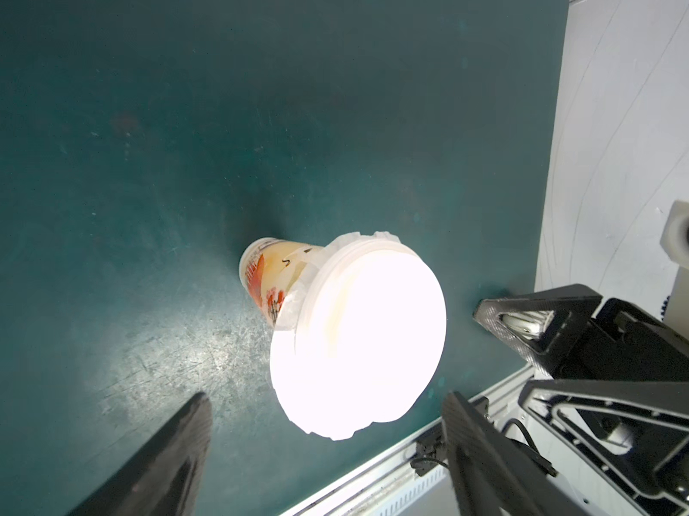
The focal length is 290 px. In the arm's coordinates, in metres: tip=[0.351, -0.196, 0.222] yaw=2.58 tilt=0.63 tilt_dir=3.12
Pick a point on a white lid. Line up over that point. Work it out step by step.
White lid: at (354, 360)
Spot straight below the gripper: (276, 356)
Gap right in the image ≈ 0.034 m
Gap up in the image ≈ -0.006 m
Image right, in the arm's axes = (cos(yaw), sin(yaw)) = (cos(2.58), sin(2.58)) = (-0.846, 0.533)
Image up, in the arm's axes = (-sin(yaw), cos(yaw)) = (-0.533, -0.846)
Move = gap right * image right + gap up * image up = 0.034 * (-0.846, 0.533) + (-0.006) * (-0.533, -0.846) = (-0.026, 0.023) m
Goal = tip + move = (0.351, -0.196) + (-0.026, 0.023) = (0.325, -0.173) m
Distance to move = sqrt((-0.026)^2 + 0.023^2) = 0.035 m
Lined up before moving (within 0.02 m)? 0.035 >= 0.02, so no
